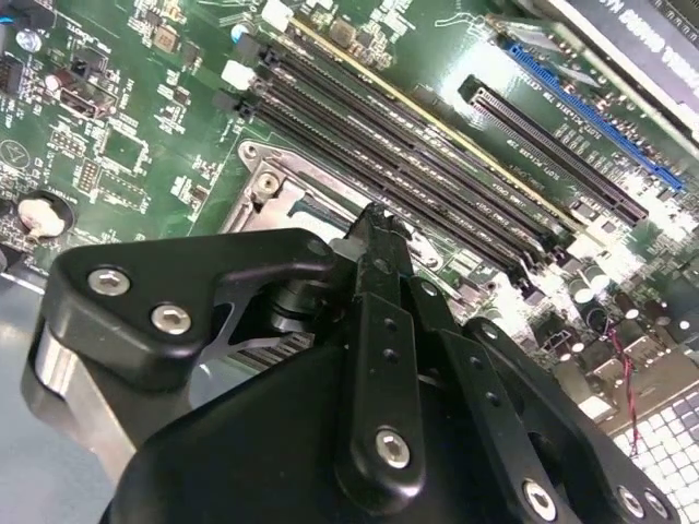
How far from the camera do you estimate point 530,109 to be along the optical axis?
0.162m

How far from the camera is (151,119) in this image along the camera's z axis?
0.172 metres

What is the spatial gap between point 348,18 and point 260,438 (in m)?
0.140

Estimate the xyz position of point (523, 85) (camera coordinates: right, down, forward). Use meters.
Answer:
(0.064, -0.064, 0.157)

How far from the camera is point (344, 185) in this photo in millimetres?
180

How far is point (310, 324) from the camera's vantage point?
111mm

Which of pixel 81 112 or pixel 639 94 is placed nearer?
pixel 639 94

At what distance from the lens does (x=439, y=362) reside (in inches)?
3.71

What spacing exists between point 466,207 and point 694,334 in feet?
0.386

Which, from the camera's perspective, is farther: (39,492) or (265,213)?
(39,492)

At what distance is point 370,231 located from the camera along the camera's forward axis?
0.460ft

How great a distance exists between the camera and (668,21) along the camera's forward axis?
86 millimetres

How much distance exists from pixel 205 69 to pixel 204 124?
0.069 feet

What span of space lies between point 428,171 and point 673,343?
0.143 meters

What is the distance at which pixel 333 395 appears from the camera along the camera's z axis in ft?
0.248

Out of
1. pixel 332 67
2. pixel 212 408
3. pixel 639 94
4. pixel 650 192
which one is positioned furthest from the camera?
pixel 650 192

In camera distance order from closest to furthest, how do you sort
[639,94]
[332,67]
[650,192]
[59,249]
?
1. [639,94]
2. [332,67]
3. [650,192]
4. [59,249]

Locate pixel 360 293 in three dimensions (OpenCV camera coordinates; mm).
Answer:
(3, 8, 103)

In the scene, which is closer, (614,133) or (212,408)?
(212,408)

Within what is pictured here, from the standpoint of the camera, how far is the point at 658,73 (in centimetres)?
9.0

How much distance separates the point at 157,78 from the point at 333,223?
0.088 metres

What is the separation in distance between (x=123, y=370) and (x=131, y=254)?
0.070 ft

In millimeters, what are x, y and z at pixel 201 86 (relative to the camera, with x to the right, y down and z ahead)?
(-55, -66, 164)
